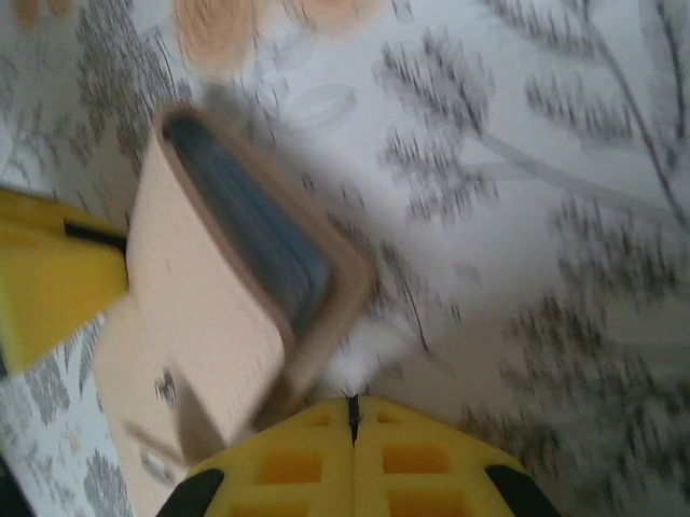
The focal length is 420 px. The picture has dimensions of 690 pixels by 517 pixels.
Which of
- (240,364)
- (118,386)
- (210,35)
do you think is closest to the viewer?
(240,364)

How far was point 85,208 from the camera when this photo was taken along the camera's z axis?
6.91 inches

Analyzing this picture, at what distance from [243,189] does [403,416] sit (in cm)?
5.8

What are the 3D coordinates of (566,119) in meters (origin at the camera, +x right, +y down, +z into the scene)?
(0.033, -0.021, 0.064)

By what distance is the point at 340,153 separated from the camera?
9.1 centimetres

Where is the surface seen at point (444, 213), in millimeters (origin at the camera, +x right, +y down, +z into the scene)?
(18, -8, 78)

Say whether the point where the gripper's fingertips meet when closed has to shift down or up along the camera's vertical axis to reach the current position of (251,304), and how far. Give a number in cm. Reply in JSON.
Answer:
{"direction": "up", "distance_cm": 2.7}

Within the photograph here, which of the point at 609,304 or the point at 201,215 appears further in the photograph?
the point at 201,215

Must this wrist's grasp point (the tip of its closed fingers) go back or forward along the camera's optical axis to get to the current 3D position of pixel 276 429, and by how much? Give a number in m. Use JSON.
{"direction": "back", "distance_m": 0.018}

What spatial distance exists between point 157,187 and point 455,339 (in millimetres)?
75

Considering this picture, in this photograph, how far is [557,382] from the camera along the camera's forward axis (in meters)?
0.069

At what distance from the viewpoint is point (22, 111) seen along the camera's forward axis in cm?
20.9

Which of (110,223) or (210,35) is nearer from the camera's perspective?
(210,35)

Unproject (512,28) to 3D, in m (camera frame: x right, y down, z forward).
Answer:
(0.026, -0.037, 0.067)

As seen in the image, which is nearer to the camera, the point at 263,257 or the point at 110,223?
the point at 263,257

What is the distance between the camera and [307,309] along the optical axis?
0.265 ft

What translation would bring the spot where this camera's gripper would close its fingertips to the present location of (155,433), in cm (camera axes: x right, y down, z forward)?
(-5.5, 1.3, 2.3)

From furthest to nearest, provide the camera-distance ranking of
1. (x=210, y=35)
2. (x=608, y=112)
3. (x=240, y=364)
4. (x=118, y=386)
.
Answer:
1. (x=118, y=386)
2. (x=210, y=35)
3. (x=240, y=364)
4. (x=608, y=112)

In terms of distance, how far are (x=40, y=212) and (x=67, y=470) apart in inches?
6.77

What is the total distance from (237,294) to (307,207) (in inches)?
1.10

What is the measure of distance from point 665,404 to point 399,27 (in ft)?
0.251

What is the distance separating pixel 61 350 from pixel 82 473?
0.066 m

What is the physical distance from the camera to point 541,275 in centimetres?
6.9

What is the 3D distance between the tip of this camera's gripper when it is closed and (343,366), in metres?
0.012

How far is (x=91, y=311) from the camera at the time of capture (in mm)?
125

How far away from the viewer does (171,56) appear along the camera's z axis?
0.125m

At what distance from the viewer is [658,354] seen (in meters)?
0.060
